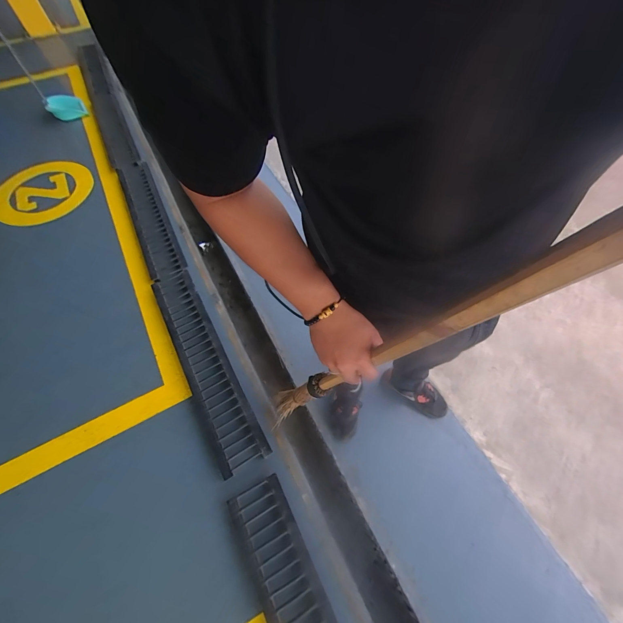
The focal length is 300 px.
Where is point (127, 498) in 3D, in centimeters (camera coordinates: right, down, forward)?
(-70.1, 71.2, 113.8)

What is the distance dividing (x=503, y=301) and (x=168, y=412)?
1.331 meters

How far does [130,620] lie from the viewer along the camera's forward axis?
995 millimetres

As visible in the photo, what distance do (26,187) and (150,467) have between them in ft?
5.758

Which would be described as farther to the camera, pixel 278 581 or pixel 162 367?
pixel 162 367

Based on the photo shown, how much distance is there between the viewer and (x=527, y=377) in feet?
4.224

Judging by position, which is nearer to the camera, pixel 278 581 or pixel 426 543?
pixel 278 581

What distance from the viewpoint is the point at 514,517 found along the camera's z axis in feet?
3.433

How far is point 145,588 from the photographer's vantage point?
41.59 inches

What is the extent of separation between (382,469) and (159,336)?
1.095 meters

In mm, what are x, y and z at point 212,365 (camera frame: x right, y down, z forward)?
(-425, 231, 1289)

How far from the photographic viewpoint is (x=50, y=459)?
1140 millimetres

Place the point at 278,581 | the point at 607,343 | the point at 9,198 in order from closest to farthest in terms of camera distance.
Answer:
the point at 278,581, the point at 607,343, the point at 9,198

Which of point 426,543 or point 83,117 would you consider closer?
point 426,543

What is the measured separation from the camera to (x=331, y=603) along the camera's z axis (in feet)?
2.971

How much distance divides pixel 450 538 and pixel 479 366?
2.162ft

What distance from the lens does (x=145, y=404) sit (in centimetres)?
122.5

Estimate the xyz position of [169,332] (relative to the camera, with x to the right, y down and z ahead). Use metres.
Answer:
(-0.628, 0.094, 1.323)

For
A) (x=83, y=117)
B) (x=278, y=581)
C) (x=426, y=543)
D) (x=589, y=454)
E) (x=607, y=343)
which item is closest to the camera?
(x=278, y=581)

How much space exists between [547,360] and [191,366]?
1547 millimetres

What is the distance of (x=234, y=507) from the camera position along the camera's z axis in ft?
3.404

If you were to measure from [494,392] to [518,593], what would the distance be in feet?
2.127

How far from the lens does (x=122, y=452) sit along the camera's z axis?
1162 mm
